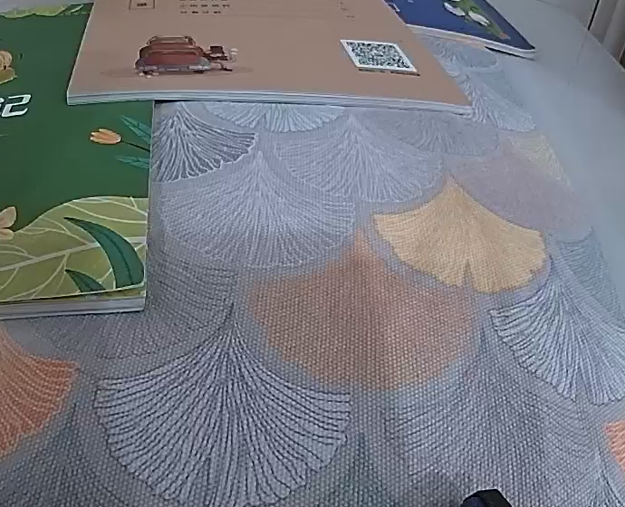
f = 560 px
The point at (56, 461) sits 10.4cm from the camera.
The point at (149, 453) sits 11.0cm from the camera.
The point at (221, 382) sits 12.5cm from the camera.
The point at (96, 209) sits 15.4cm from the camera.
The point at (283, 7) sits 28.3cm from the camera.
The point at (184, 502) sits 10.4cm from the camera.
